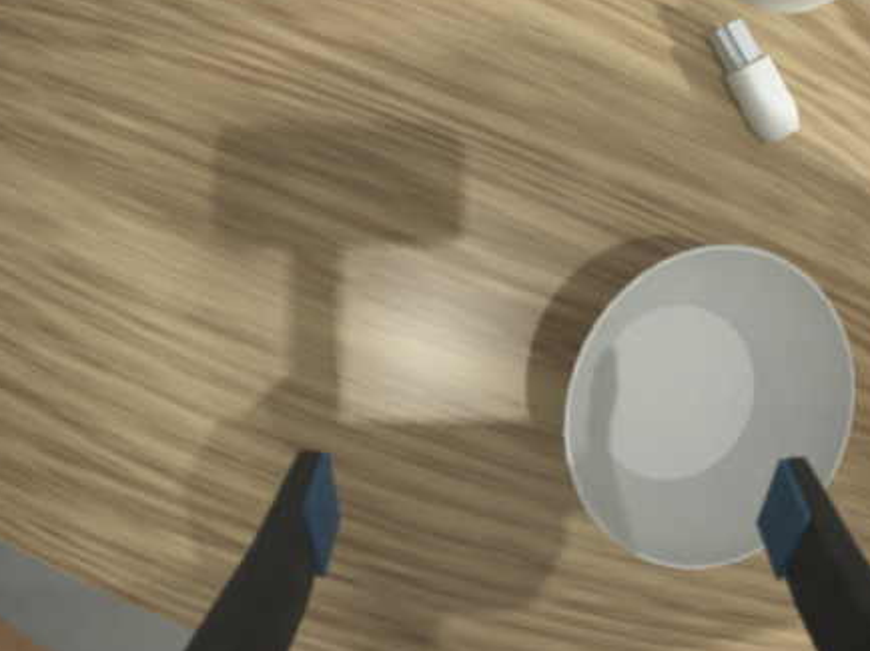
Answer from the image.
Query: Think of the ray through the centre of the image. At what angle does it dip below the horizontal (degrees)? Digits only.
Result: 84
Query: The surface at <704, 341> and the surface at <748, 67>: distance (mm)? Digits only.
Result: 90
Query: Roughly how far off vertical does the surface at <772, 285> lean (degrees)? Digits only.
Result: 26
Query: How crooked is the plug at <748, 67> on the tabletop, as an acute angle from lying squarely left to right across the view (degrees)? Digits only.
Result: 60
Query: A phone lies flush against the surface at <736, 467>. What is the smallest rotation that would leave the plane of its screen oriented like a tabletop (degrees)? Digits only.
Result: 59
